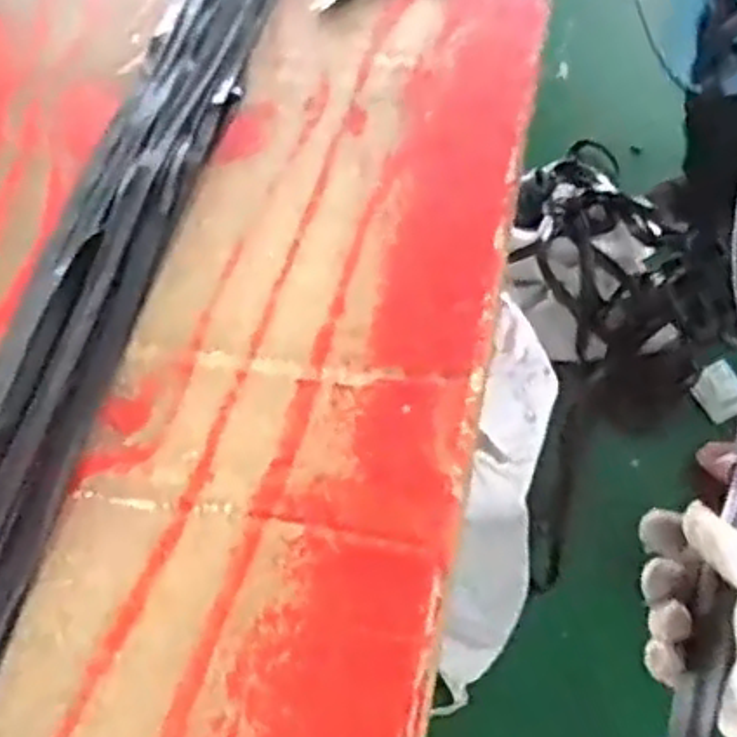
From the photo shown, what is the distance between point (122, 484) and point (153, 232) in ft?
0.98

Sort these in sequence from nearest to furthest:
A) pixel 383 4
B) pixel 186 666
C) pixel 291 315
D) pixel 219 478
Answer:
pixel 186 666 < pixel 219 478 < pixel 291 315 < pixel 383 4

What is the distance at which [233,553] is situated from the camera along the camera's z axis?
0.87 m

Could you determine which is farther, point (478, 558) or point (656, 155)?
point (656, 155)

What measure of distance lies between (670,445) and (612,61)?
3.623 feet

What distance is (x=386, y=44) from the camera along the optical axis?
122.1 centimetres

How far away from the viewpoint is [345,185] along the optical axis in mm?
1103

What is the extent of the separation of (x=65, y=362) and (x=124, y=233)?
165 mm

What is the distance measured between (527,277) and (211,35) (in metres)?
0.80

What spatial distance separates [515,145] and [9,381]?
23.30 inches

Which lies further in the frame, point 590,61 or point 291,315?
point 590,61

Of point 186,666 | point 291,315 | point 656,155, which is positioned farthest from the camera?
point 656,155

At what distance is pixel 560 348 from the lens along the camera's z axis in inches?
68.20

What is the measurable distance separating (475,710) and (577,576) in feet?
0.88

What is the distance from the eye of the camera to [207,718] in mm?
799

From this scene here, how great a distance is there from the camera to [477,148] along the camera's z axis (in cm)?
111.2

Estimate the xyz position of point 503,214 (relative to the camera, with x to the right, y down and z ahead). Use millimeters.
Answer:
(145, -165, 1073)

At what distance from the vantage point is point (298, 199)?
1.09 m

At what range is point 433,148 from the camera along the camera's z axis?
3.663 ft

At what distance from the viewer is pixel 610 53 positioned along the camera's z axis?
239.5 cm

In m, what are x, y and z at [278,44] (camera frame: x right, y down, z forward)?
(-0.111, -0.401, 1.233)

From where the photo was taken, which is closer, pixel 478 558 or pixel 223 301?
pixel 223 301

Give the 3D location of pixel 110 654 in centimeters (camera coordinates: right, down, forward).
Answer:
(-20.9, 23.2, 83.4)
